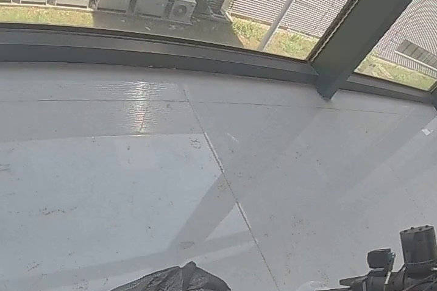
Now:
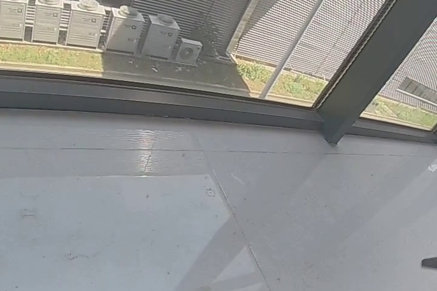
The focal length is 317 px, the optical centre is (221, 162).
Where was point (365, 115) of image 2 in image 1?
[361, 71]
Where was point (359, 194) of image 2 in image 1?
[353, 155]
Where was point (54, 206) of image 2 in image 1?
[35, 162]
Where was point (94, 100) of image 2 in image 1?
[77, 49]
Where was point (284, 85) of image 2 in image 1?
[279, 44]
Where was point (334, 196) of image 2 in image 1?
[327, 155]
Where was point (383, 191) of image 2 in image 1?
[377, 153]
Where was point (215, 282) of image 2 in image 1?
[202, 240]
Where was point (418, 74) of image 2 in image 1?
[416, 36]
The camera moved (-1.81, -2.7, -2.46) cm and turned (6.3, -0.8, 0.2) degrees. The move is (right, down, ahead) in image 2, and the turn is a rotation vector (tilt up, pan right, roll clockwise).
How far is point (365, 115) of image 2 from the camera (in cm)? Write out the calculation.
Match in image 1: (361, 71)
Lens distortion: too large to triangulate
Estimated depth ≈ 155.6 cm
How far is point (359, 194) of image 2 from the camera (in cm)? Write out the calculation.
Match in image 1: (353, 155)
Lens distortion: too large to triangulate
Estimated depth ≈ 112.6 cm
